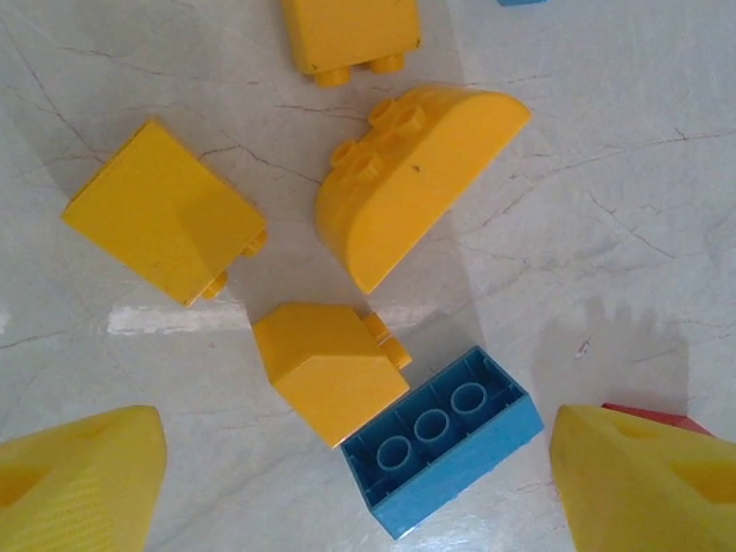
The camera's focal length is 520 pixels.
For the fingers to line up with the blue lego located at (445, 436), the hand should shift 3 cm to the right.
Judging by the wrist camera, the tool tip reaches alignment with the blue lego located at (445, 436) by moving down.
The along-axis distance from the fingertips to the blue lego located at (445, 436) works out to 6 cm.
